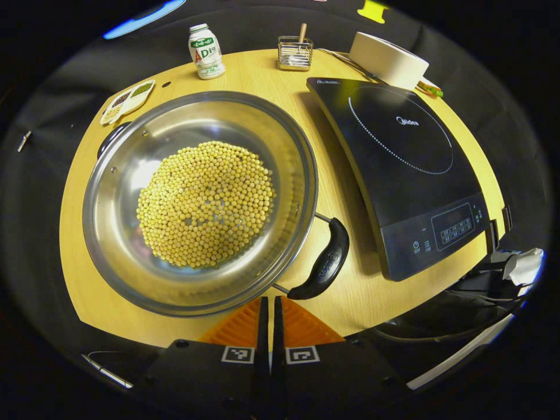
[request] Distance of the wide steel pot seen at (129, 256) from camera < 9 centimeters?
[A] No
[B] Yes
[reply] [A]
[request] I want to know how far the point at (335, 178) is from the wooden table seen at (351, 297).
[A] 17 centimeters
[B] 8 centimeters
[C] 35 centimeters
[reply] [A]
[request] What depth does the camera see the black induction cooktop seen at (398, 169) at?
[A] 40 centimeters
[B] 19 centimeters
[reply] [B]
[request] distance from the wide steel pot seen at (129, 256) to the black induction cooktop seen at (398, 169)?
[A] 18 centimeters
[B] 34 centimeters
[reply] [B]
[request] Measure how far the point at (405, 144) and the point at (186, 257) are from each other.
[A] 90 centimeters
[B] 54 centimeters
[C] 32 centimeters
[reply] [C]
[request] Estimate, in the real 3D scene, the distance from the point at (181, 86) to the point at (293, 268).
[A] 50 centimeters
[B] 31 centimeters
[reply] [A]
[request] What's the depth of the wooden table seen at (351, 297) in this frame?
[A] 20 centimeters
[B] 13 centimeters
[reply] [A]
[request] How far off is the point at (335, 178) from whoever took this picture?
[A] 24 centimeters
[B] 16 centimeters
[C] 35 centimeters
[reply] [A]
